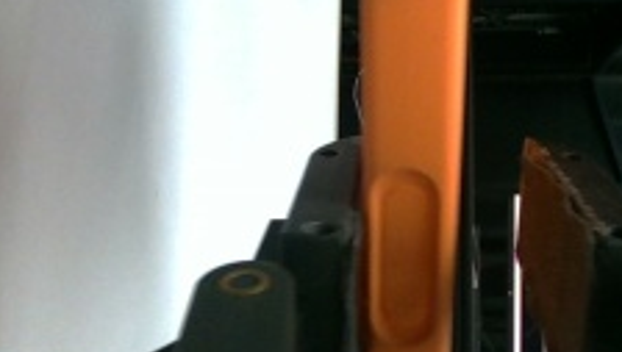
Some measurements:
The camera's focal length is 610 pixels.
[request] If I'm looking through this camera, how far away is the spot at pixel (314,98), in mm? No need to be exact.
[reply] 444
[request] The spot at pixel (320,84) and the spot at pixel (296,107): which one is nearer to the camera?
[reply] spot at pixel (296,107)
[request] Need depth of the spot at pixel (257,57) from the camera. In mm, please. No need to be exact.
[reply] 331
